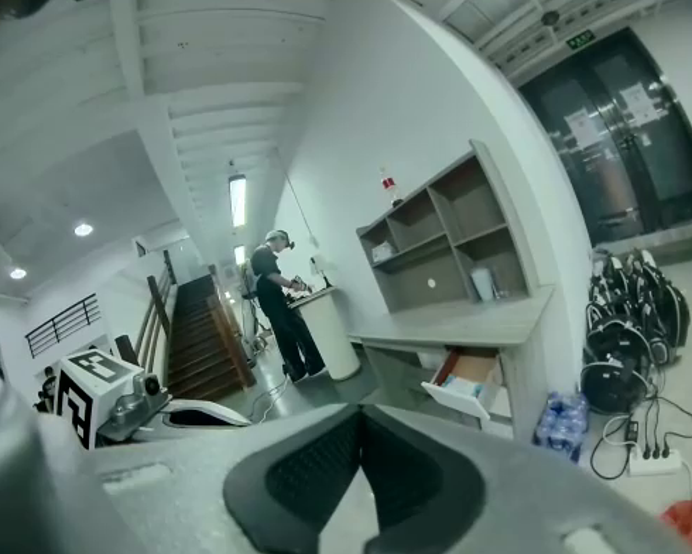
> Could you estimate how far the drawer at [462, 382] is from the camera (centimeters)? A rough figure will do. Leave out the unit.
56
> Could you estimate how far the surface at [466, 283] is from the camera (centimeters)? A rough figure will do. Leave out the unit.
83
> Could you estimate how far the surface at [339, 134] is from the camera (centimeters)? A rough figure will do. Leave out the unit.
142
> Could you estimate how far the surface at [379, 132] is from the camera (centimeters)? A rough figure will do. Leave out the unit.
112
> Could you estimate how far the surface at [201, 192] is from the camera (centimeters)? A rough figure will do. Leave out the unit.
253
